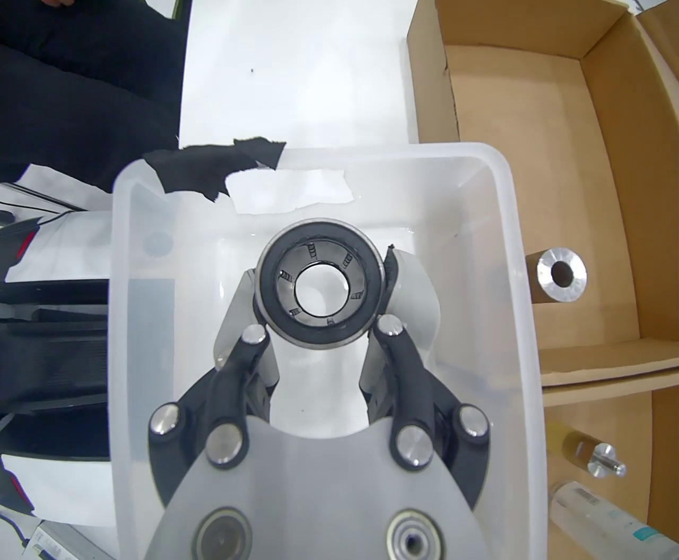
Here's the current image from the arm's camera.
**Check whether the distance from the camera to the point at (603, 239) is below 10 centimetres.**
no

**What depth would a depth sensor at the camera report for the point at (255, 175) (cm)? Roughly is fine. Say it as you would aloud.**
thirteen centimetres

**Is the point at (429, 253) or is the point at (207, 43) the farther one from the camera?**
the point at (207, 43)

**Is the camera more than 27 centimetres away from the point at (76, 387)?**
yes

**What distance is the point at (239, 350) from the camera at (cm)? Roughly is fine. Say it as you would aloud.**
eight centimetres

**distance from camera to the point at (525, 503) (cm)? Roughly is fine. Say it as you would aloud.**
ten centimetres

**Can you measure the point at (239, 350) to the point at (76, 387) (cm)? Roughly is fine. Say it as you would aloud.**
sixty-three centimetres

